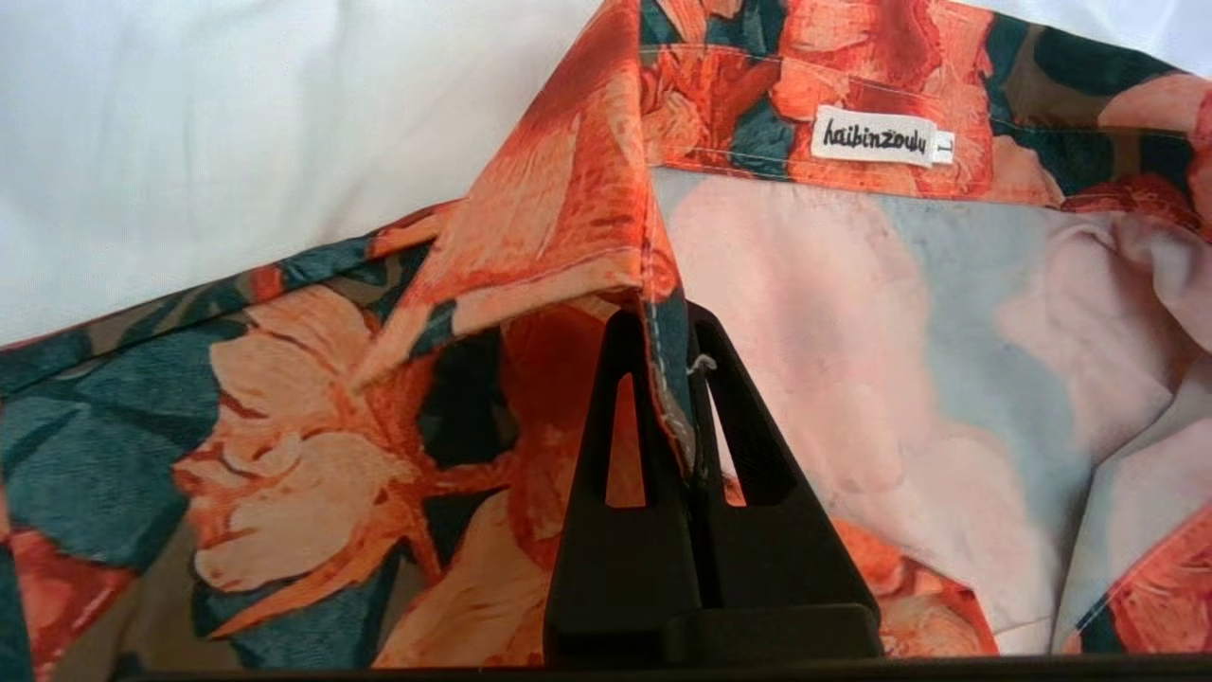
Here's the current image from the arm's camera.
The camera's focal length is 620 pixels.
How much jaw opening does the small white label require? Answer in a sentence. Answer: Side to side, the width of the small white label is about 0.014 meters.
